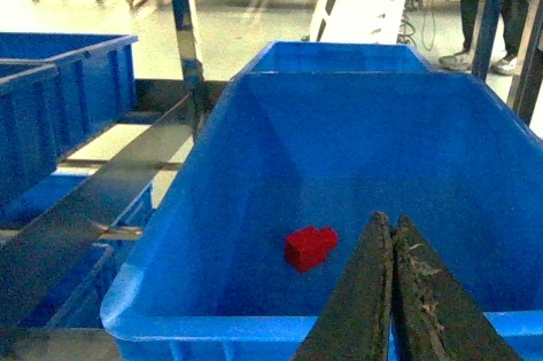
the red block @ (309, 248) span across = 0.044 m
the red block @ (309, 248) longest visible dimension = 0.064 m
